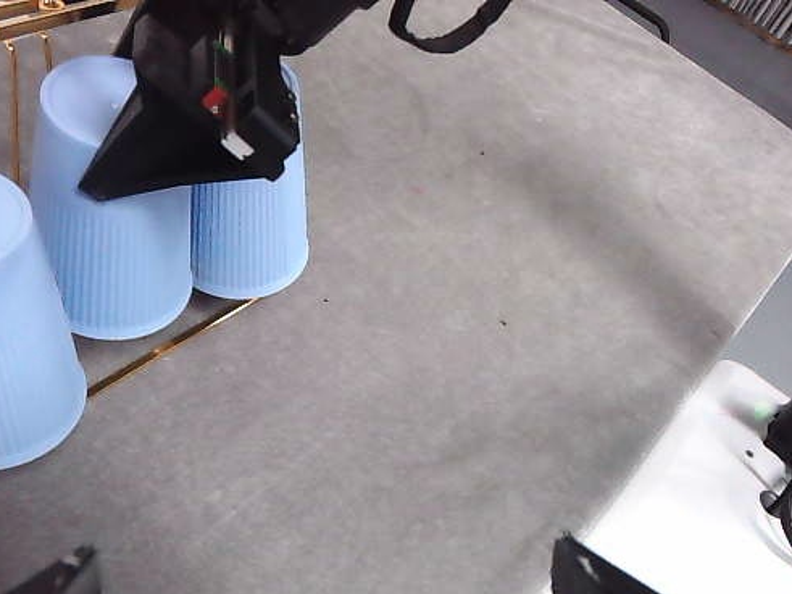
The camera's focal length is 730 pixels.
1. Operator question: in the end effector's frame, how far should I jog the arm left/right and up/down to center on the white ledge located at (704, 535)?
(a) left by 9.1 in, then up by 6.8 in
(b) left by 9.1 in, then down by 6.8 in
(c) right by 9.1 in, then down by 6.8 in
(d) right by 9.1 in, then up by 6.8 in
c
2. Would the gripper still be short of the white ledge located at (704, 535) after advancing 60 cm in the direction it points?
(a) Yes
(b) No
b
